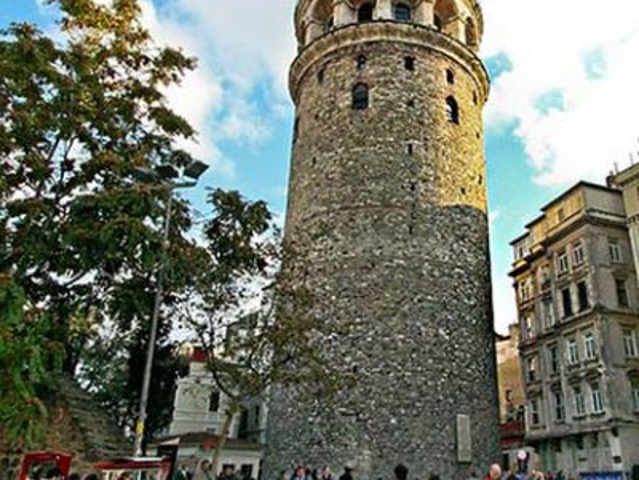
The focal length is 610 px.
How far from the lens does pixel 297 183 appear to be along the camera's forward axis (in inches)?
975

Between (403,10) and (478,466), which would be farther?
(403,10)

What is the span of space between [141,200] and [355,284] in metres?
10.4

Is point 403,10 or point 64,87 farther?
point 403,10

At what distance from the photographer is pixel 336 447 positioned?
19.8 metres

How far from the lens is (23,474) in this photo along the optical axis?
30.7 ft

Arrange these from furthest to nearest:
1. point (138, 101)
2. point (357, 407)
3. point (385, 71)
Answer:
point (385, 71), point (357, 407), point (138, 101)

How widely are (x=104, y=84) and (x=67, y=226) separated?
4061 mm

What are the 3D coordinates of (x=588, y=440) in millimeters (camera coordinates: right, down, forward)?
(11520, 8572, 25228)

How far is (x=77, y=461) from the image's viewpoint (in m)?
12.6

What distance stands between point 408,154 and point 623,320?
12.5 metres

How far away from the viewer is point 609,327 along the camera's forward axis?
83.0 ft

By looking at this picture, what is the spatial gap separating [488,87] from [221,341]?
18.7 meters

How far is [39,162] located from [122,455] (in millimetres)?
6000

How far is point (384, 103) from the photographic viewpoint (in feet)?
77.8

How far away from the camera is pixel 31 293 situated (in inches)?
532

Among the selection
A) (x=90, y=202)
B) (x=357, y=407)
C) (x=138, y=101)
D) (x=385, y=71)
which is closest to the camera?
(x=90, y=202)

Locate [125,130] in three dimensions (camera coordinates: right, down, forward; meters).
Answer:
(-4.23, -2.47, 14.19)

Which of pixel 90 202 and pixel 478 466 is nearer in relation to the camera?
pixel 90 202

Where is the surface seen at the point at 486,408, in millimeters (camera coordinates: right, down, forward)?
(5892, 5887, 21119)

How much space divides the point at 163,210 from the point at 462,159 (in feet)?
47.6

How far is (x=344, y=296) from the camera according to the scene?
21286mm

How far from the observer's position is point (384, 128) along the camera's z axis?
76.2ft
